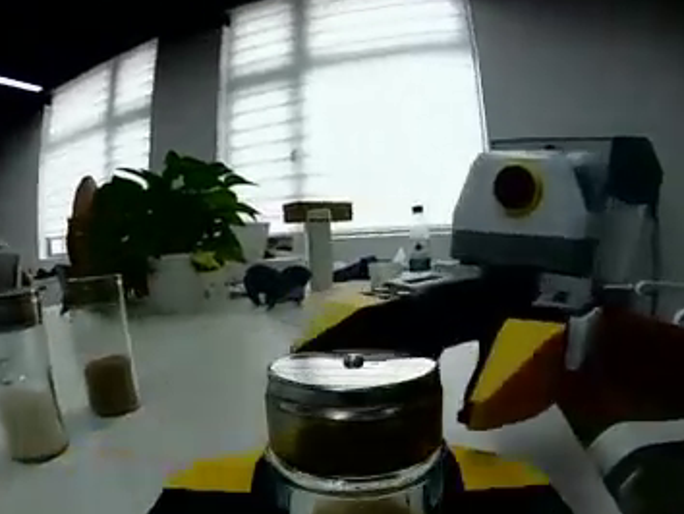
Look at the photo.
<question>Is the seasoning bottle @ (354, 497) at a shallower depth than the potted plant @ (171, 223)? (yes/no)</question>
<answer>Yes.</answer>
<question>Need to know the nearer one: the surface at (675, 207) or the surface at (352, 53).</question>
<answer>The surface at (675, 207).</answer>
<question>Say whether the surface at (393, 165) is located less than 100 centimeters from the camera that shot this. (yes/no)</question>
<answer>No.</answer>
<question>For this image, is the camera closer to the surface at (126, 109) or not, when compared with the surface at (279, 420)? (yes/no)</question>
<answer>No.</answer>
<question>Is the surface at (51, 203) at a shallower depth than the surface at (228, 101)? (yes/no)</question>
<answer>No.</answer>
